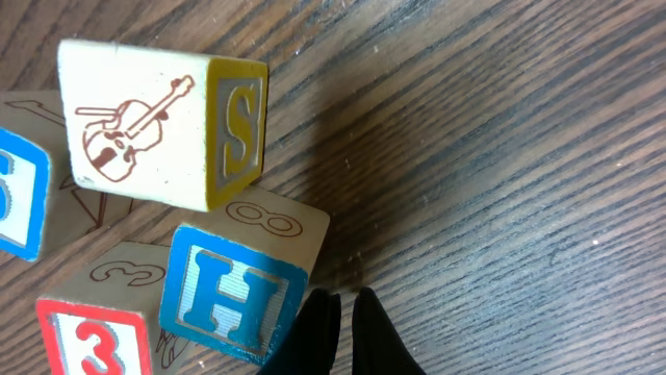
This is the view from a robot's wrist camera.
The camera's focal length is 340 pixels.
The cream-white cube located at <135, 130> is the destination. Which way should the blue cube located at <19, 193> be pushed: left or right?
Right
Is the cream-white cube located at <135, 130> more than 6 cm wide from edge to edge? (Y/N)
N
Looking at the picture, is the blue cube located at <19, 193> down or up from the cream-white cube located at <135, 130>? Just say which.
Down
